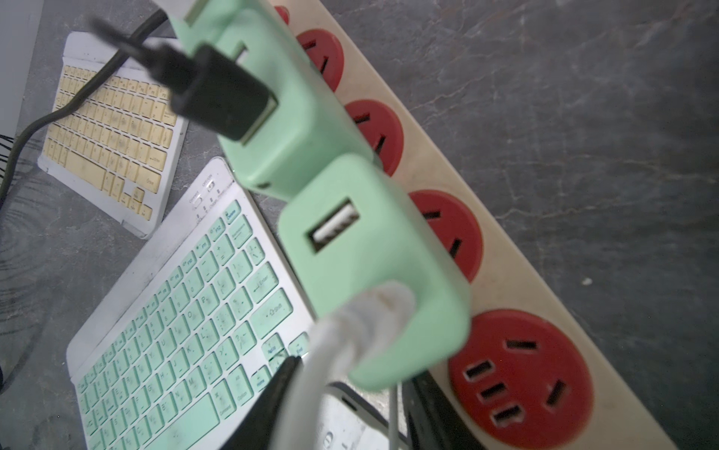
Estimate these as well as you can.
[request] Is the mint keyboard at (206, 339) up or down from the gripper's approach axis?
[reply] Down.
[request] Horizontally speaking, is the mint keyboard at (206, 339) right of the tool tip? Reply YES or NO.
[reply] NO.
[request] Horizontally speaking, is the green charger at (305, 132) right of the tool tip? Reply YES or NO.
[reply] NO.
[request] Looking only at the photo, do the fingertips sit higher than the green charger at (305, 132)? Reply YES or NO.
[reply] NO.
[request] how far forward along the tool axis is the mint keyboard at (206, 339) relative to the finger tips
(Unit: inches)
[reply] 2.0 inches.
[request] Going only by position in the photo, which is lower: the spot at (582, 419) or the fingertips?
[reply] The spot at (582, 419).
